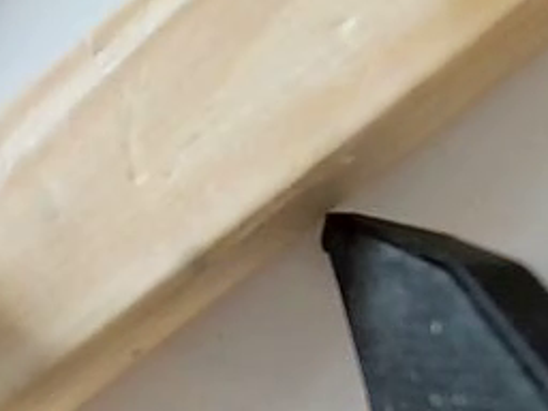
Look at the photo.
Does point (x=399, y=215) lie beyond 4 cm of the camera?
yes
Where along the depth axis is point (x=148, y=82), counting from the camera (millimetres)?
That's 89 mm.
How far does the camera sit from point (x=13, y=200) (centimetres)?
It's about 9.0 cm away.
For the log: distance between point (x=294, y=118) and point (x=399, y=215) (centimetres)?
Somewhere around 2.9 cm.
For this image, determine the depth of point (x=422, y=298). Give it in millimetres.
It's about 78 mm away.
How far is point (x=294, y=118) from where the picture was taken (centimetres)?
Maybe 8.5 cm.
